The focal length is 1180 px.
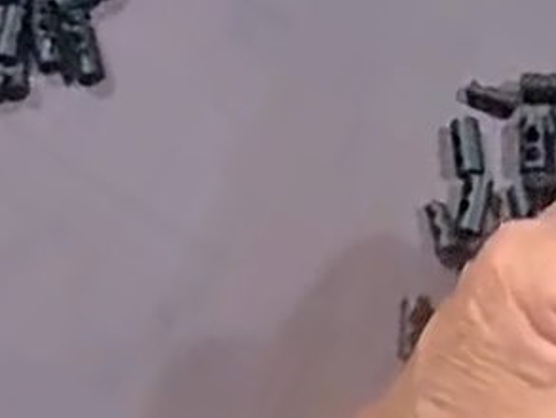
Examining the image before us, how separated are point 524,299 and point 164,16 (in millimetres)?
193

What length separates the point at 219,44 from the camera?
0.39 m

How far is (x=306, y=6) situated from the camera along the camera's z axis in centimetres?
39.4

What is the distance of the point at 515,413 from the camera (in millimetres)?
243

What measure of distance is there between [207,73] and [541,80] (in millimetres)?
109

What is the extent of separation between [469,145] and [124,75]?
0.380ft

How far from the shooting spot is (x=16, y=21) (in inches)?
15.44

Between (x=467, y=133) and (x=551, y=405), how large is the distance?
0.14 metres

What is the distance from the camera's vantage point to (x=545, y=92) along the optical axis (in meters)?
0.37

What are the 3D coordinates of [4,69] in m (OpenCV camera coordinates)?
(-0.088, -0.045, 0.389)

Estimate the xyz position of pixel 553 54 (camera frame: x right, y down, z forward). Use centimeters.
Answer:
(8.9, -5.0, 37.6)

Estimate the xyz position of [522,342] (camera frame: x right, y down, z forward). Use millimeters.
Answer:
(51, 28, 244)

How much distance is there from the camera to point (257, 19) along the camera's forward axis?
395mm

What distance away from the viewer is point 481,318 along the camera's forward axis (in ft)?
0.82

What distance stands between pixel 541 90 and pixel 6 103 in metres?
0.17

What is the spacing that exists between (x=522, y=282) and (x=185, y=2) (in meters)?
0.19

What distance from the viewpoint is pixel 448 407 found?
25.1 centimetres

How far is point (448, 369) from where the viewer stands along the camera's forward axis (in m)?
0.25
